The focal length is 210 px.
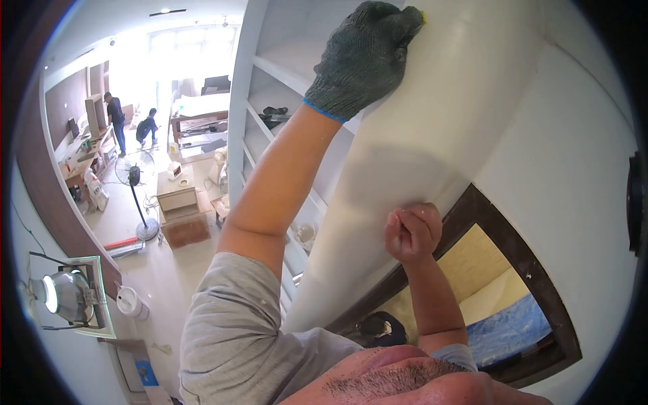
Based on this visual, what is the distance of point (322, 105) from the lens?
0.207m

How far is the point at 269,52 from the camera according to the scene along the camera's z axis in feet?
2.332

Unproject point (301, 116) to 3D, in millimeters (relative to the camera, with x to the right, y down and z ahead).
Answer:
(-32, -104, 229)

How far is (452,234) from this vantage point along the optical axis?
552mm

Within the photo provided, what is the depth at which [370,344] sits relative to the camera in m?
1.580

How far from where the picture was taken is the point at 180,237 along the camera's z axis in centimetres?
188.8

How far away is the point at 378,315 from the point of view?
5.459 feet

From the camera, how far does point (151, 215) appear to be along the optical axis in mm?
1925

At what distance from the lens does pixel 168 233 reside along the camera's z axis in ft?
5.830

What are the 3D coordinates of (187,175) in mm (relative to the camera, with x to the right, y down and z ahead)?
(-1369, -277, 1664)

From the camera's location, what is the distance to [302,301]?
64.7 centimetres

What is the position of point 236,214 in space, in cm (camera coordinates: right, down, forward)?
(-12.7, 1.3, 26.5)
